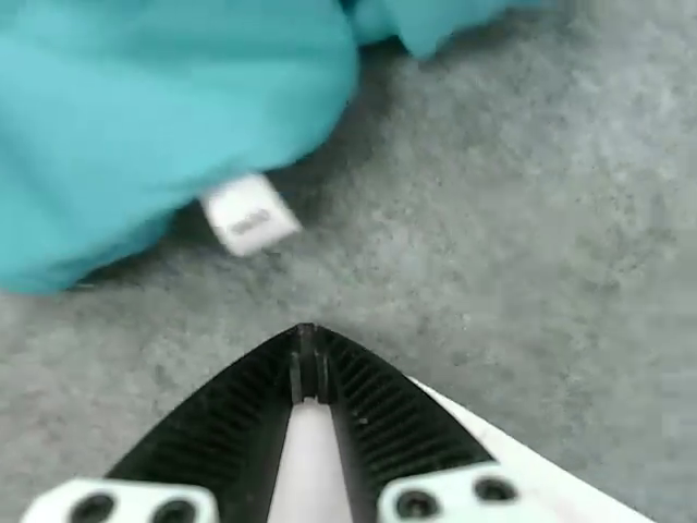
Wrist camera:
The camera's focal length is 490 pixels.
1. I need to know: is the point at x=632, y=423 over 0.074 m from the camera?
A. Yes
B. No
A
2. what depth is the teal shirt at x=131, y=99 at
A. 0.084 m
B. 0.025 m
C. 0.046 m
A
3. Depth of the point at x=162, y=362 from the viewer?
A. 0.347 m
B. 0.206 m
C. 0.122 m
C
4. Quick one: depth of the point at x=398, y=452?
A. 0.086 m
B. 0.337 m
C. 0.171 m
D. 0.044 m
A
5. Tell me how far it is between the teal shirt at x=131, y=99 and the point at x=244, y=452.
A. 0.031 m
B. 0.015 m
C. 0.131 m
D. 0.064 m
D
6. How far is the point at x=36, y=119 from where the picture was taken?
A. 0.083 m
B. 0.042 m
A
